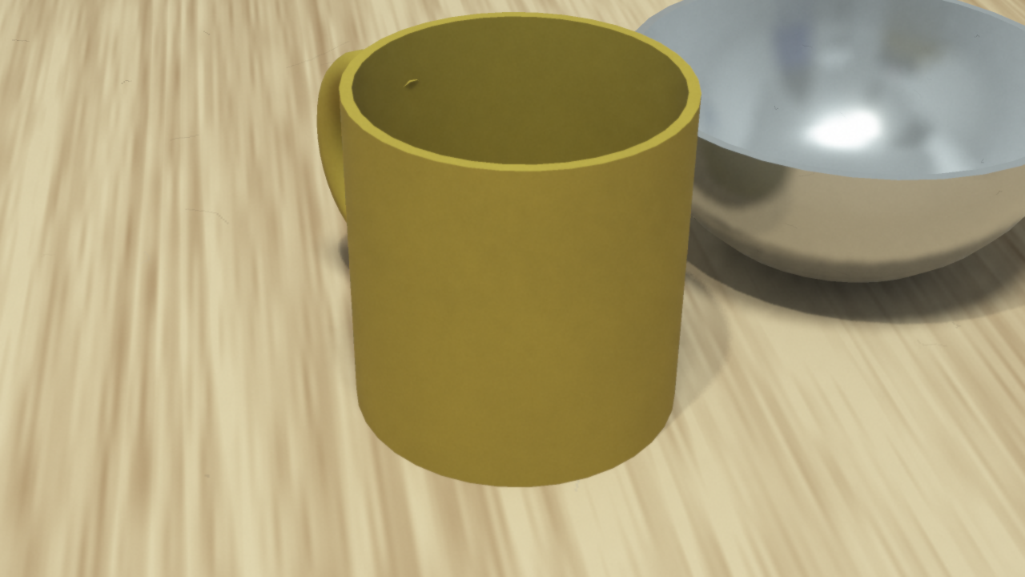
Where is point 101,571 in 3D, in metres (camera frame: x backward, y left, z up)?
(-0.353, 0.097, -0.066)

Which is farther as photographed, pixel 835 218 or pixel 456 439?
pixel 835 218

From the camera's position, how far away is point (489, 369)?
1.182 ft

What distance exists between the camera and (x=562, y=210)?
337 mm

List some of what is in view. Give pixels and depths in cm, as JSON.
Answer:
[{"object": "mug", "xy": [514, 261], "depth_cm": 34.3}]

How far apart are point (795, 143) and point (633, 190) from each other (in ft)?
0.62

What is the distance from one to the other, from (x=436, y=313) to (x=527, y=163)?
0.08 meters

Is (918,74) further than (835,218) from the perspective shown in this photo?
Yes

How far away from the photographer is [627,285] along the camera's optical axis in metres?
0.36

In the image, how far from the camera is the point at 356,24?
2.032 ft

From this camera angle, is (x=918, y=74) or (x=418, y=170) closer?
(x=418, y=170)

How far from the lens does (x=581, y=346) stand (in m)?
0.36

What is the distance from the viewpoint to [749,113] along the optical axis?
51.4 cm

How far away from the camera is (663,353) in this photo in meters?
0.38

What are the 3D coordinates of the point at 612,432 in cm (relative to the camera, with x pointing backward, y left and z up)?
(-37.9, -2.5, -3.6)

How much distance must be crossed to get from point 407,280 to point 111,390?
0.11m

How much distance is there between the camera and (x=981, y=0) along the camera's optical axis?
648 millimetres

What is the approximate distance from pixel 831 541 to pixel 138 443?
7.02 inches
